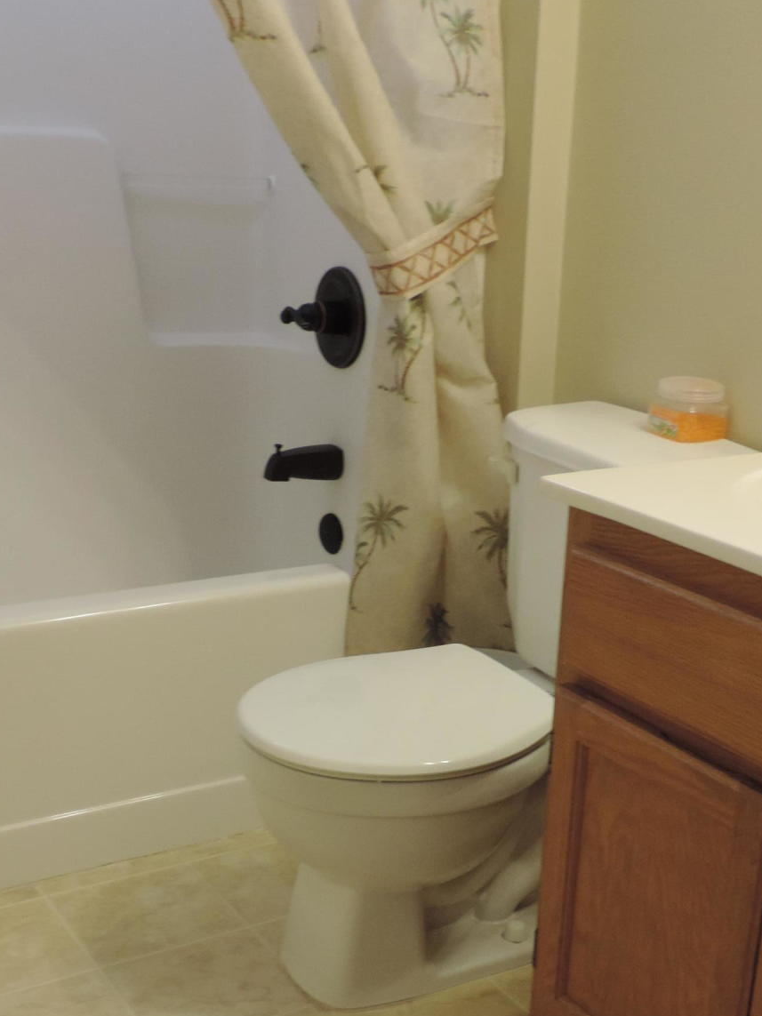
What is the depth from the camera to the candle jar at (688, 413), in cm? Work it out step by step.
Opposite edges: (647, 414), (729, 414)
Real size across the view: about 11.3 cm
Size in pixels = 729 - 647 = 82 px
Focal length: about 1440 px
Depth = focal length * real size / size in pixels = 1440 * 11.3 / 82 = 198.4 cm
